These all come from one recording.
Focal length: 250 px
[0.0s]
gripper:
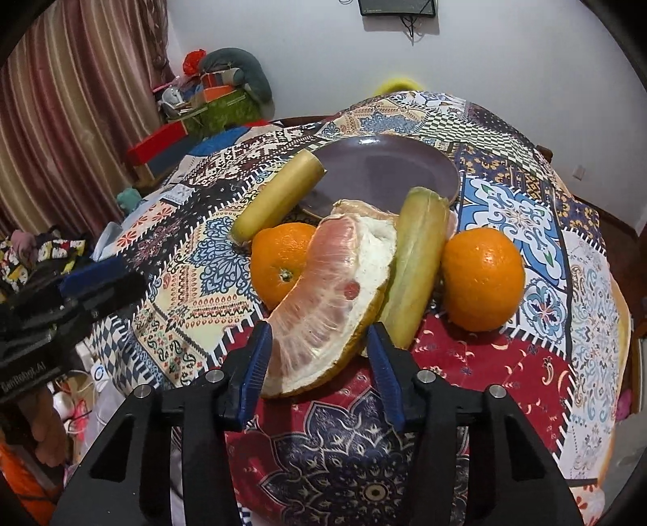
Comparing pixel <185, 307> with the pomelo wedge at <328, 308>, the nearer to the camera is the pomelo wedge at <328, 308>.
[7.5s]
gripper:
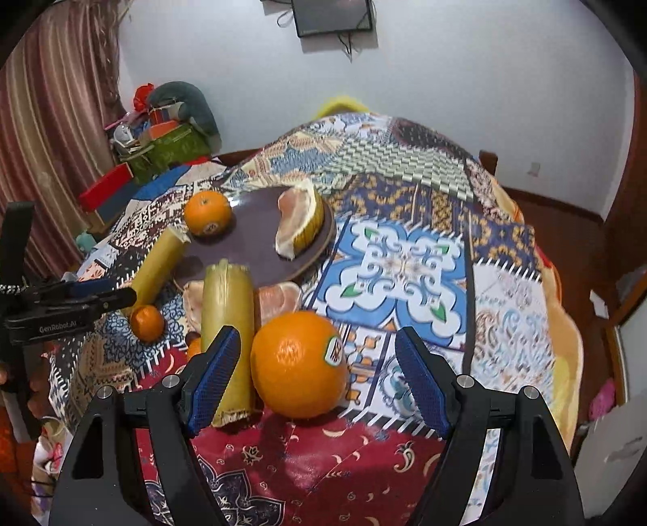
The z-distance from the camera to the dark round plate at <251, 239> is 27.8 cm.
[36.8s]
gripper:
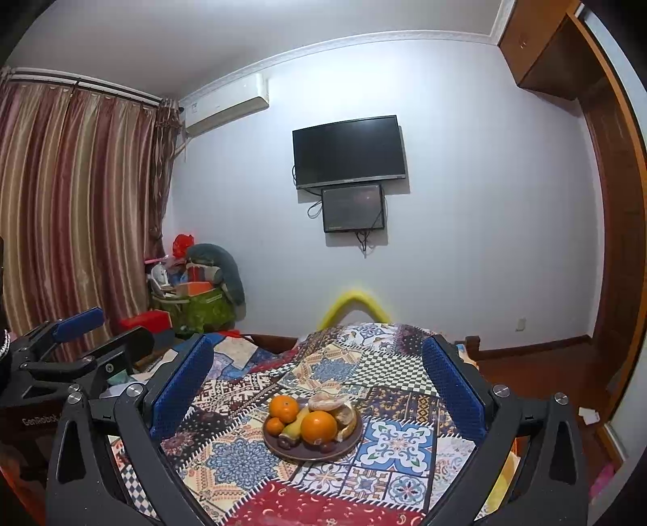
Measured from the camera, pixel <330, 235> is 164.8 cm away.
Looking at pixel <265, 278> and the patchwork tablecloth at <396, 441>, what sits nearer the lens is the patchwork tablecloth at <396, 441>.
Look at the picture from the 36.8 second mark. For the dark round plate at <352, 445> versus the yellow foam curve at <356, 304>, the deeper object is the yellow foam curve.
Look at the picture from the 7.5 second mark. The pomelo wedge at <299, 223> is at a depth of 24.1 cm.
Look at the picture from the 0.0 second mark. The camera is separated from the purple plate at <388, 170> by 27.3 cm.
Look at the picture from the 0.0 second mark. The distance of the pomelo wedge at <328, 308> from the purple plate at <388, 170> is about 22.1 cm.
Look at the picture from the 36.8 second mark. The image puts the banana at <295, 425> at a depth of 39.3 cm.
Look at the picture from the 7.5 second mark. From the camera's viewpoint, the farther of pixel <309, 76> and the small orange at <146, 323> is pixel <309, 76>.
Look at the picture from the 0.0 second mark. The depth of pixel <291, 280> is 14.9 cm.
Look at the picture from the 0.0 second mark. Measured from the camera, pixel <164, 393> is 6.7 cm away.
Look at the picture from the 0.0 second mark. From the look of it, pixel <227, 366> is 8.2 cm from the camera.
